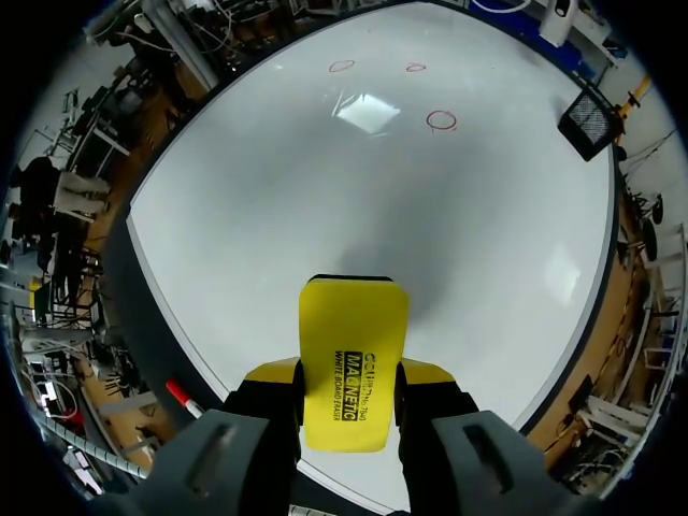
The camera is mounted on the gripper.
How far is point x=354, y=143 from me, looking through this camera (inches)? 8 in
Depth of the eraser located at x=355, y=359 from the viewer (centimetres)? 9 cm
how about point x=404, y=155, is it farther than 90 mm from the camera yes
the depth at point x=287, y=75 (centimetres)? 23 cm
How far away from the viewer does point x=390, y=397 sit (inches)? 4 in
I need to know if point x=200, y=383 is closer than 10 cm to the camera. no
